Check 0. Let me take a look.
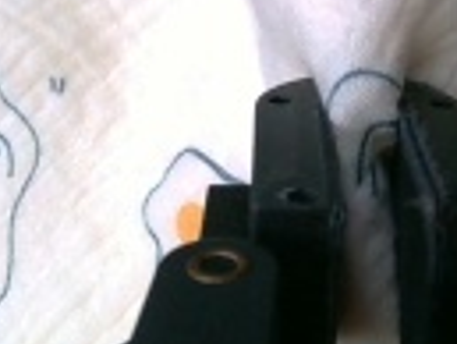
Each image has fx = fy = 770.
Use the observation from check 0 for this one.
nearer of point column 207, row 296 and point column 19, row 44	point column 207, row 296
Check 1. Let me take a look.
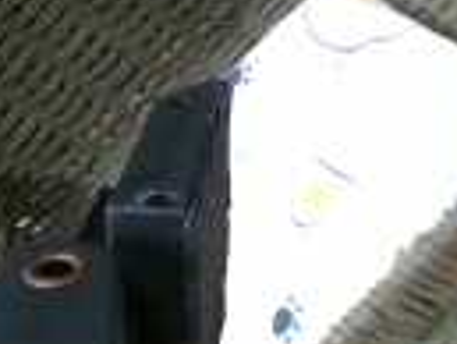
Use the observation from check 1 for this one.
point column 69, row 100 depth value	39.7 centimeters
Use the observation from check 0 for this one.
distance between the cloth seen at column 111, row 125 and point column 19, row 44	2.8 centimeters
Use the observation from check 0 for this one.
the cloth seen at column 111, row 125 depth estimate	16.8 centimeters
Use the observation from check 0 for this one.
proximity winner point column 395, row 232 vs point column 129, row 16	point column 395, row 232
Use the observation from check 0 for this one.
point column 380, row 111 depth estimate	10.2 centimeters
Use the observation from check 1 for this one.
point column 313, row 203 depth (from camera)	30.5 centimeters
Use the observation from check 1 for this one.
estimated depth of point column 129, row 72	40.3 centimeters
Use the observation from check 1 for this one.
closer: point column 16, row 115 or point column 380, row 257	point column 380, row 257
